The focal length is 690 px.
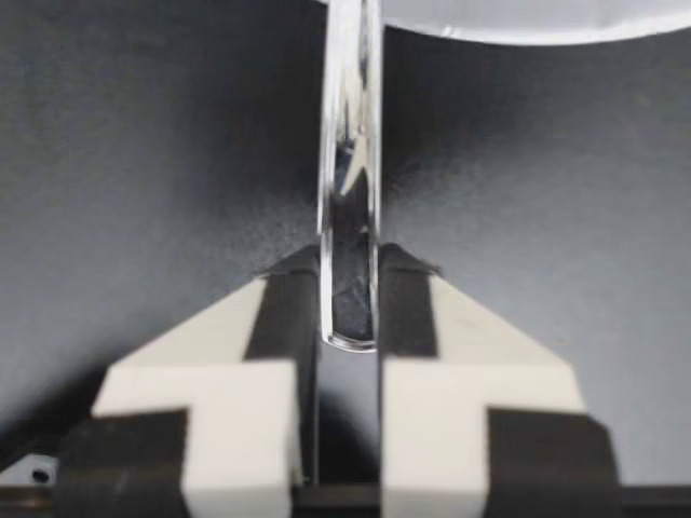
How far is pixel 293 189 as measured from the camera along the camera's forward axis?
173 mm

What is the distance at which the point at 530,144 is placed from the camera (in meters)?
0.17

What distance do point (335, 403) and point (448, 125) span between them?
8.3 centimetres

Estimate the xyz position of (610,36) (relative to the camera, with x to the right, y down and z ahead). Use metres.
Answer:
(0.063, -0.055, 0.161)

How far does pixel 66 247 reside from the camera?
7.09 inches

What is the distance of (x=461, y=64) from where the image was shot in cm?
16.3

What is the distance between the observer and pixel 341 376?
193 mm

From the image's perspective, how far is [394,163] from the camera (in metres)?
0.17

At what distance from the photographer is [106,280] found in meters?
0.18

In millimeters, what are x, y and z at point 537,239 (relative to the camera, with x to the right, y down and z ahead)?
(50, -8, 176)

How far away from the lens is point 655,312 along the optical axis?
0.18 metres

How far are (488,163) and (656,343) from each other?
6.9 cm

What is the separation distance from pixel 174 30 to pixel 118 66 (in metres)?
0.02

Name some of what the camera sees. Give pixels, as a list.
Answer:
- handle (348, 163)

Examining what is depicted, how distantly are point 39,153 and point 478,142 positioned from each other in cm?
10.9
